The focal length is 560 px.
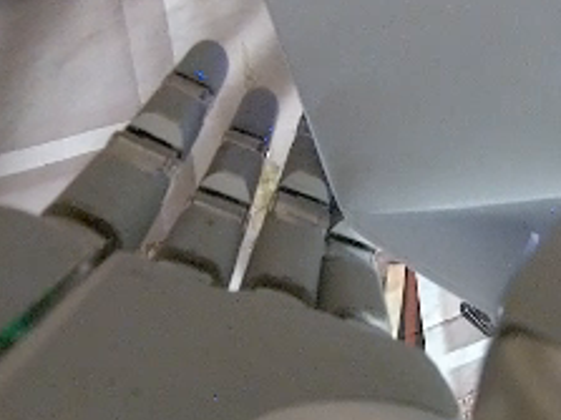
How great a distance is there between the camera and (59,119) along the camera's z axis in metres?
0.507

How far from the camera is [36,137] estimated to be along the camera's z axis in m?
0.505

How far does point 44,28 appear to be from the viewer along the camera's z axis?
496mm

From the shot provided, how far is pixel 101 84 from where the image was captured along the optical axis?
50.9 centimetres
